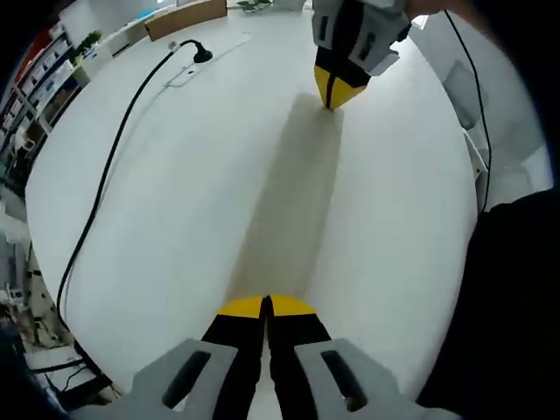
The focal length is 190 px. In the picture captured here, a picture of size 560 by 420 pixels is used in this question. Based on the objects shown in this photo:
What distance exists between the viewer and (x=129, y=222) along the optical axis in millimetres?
155

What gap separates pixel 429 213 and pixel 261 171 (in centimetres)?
21.2

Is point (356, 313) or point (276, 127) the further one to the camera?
point (276, 127)

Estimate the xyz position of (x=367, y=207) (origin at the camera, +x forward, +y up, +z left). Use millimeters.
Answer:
(169, 4, -93)

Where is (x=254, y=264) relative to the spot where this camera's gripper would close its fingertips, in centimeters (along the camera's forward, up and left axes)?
(2.6, 0.6, 1.4)

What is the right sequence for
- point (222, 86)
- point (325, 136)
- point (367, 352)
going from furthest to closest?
point (222, 86) → point (325, 136) → point (367, 352)

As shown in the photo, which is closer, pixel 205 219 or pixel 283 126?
pixel 205 219

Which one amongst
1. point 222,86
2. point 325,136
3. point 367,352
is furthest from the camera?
point 222,86

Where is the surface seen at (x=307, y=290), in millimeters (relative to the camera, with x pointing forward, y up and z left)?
(146, -68, -29)

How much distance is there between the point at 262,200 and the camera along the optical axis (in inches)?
6.57

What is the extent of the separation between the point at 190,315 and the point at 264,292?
0.238 ft

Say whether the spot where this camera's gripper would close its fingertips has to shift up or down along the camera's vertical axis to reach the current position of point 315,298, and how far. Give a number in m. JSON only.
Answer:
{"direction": "down", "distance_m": 0.025}

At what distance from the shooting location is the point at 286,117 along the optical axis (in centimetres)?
19.8

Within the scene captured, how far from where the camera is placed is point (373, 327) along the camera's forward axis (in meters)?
0.14

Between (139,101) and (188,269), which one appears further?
(139,101)

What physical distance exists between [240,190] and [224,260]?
0.07 m

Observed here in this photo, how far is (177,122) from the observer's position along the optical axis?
19.3cm

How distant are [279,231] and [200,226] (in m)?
0.07

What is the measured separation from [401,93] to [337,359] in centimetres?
41.6

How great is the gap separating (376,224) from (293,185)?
0.09m

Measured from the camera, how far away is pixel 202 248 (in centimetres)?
15.3

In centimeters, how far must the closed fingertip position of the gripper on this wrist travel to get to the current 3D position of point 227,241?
5.5

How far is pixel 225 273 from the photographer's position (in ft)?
0.48

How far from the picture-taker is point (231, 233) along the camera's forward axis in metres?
0.16

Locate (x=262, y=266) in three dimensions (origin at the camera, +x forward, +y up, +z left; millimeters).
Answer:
(151, -46, 10)

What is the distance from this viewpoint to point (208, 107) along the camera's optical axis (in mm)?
201

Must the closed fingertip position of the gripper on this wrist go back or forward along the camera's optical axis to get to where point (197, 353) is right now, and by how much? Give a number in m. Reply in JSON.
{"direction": "back", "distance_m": 0.076}
